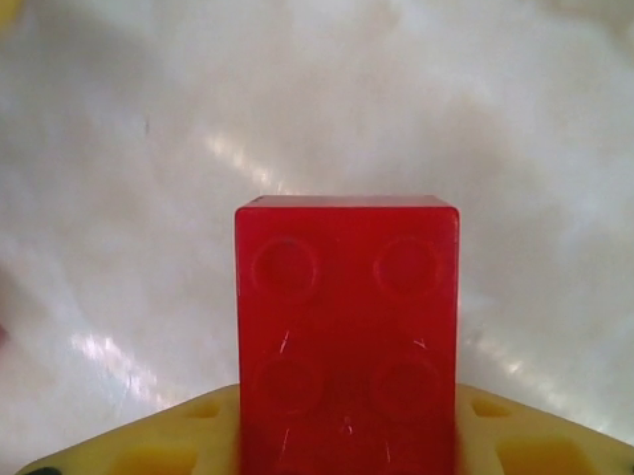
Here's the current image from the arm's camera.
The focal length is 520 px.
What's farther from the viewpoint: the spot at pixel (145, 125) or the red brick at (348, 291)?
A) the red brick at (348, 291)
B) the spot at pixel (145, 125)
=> B) the spot at pixel (145, 125)
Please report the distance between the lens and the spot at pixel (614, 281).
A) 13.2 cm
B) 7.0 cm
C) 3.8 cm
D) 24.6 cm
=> A) 13.2 cm
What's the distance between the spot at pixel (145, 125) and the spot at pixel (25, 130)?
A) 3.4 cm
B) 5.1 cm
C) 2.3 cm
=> A) 3.4 cm
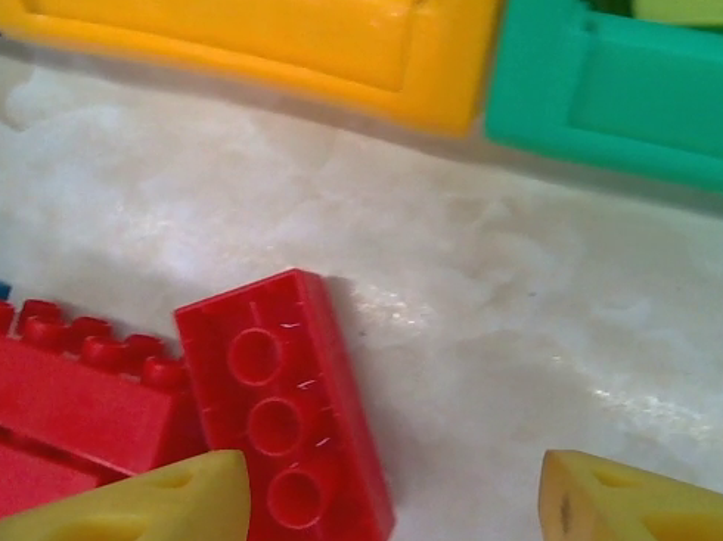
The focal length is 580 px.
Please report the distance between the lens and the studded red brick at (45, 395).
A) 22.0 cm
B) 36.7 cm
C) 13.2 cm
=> C) 13.2 cm
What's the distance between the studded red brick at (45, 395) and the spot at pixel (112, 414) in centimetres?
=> 1.7 cm
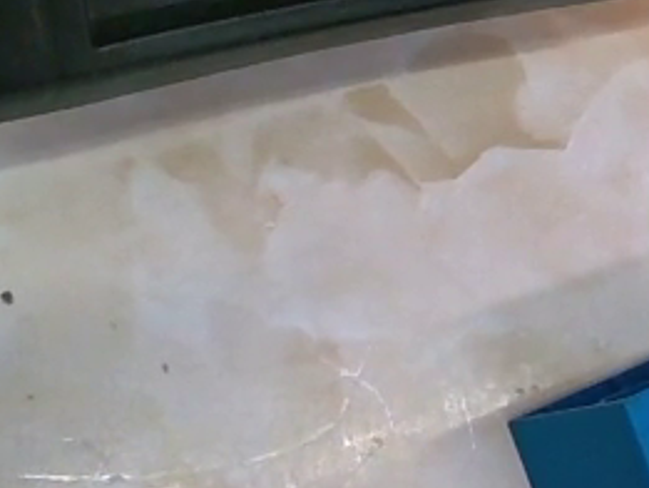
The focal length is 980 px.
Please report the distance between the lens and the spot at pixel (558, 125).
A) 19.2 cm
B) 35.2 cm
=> A) 19.2 cm
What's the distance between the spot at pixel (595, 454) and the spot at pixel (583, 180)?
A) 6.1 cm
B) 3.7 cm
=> A) 6.1 cm
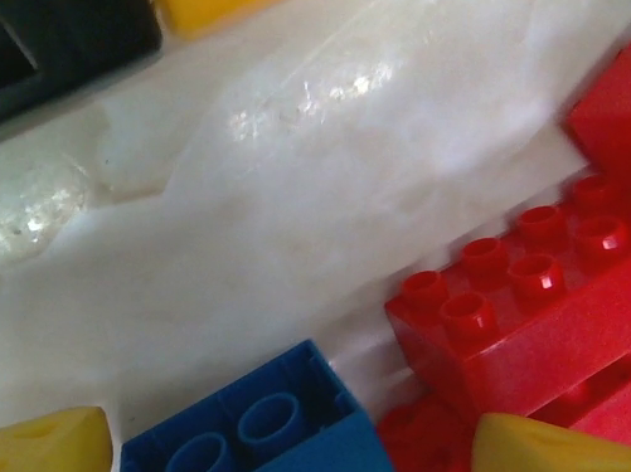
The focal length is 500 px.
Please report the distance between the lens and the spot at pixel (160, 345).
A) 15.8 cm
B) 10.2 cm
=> B) 10.2 cm
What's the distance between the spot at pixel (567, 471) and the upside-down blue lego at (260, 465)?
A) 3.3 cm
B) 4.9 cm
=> B) 4.9 cm
